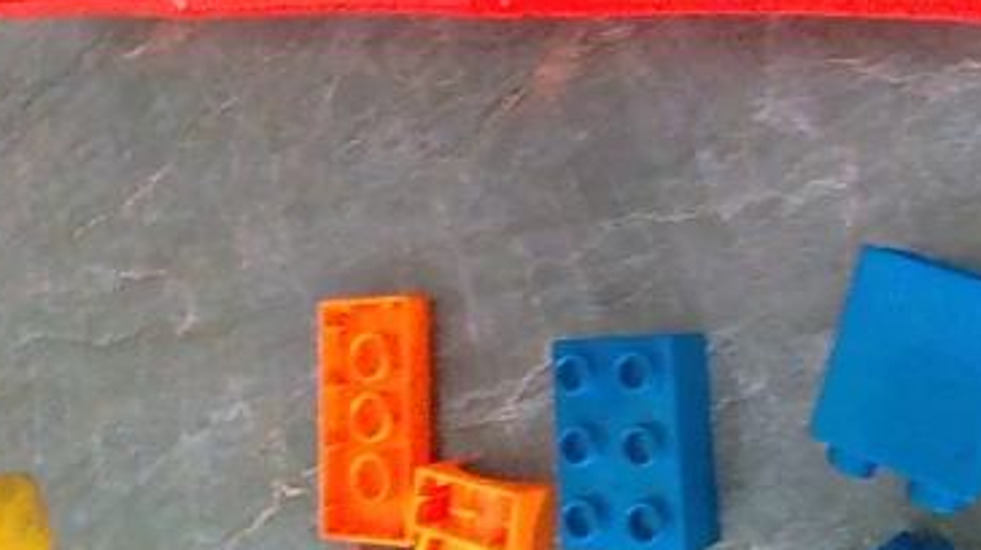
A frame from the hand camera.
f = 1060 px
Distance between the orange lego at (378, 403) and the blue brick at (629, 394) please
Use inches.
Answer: about 3.2 in
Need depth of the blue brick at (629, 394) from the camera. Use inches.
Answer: about 9.3 in
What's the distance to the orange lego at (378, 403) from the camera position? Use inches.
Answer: about 11.2 in
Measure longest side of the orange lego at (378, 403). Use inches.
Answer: about 2.5 in
